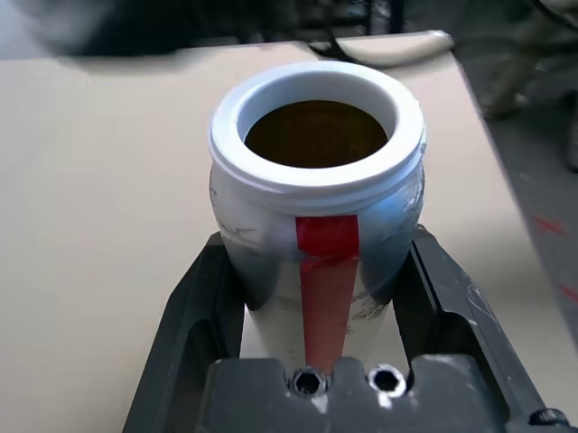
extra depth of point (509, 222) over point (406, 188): 10.7 inches
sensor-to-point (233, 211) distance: 3.0 inches
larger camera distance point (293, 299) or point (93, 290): point (93, 290)
